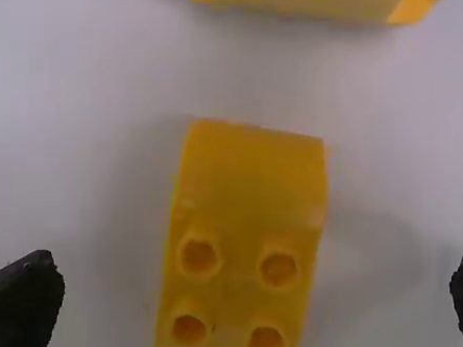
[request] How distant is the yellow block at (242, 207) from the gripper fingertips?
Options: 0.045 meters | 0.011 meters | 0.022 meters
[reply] 0.022 meters
